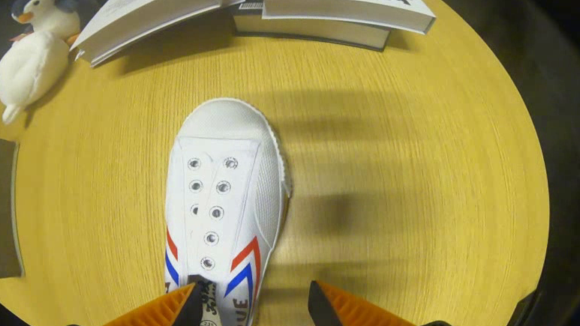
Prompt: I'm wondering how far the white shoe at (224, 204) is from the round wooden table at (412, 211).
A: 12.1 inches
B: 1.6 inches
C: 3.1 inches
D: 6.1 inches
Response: D: 6.1 inches

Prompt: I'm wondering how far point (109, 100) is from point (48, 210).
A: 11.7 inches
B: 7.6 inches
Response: B: 7.6 inches

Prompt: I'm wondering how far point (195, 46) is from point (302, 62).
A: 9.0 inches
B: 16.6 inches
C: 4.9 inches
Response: C: 4.9 inches

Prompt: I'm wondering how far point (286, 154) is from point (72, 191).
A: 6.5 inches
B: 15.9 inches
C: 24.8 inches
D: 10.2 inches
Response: D: 10.2 inches

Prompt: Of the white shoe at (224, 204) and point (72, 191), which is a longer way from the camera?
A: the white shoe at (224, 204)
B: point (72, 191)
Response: B: point (72, 191)

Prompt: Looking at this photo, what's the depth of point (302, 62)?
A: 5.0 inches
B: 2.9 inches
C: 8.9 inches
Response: C: 8.9 inches

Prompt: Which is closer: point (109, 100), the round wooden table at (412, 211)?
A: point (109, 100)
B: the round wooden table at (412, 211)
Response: B: the round wooden table at (412, 211)

